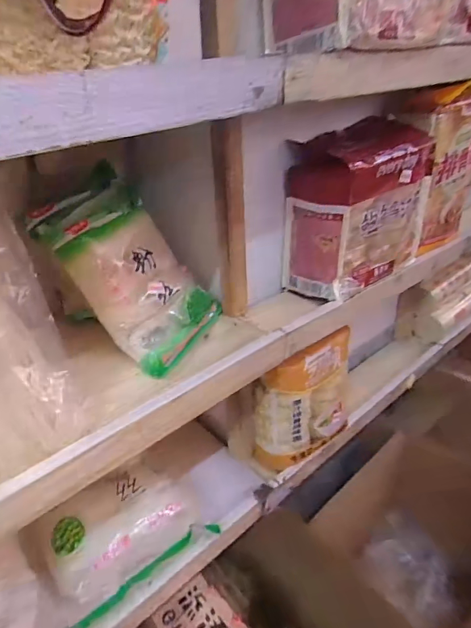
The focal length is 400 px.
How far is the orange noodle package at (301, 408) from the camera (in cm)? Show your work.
Edge pixels: (348, 326), (261, 466)
True size: about 26.0 cm
Size in the image = sqrt((348 - 261)^2 + (466 - 326)^2) = 165 px
Distance from the camera = focal length * true size / size in the image = 400 * 26.0 / 165 = 63.0 cm
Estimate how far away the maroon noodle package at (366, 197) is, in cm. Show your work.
Edge pixels: (356, 122), (356, 294)
True size: about 24.7 cm
Size in the image = 294 - 122 = 172 px
Distance from the camera = focal length * true size / size in the image = 400 * 24.7 / 172 = 57.4 cm
